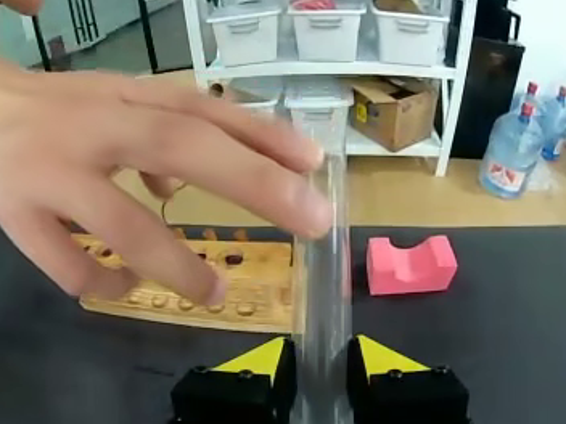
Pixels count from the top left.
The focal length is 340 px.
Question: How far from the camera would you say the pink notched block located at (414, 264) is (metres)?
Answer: Approximately 0.30 m.

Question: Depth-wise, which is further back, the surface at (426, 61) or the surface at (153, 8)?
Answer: The surface at (153, 8).

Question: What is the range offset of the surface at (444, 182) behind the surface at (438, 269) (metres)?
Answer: Approximately 1.28 m.

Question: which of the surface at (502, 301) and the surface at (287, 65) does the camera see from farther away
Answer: The surface at (287, 65).

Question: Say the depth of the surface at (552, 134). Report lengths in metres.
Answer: Approximately 1.47 m.

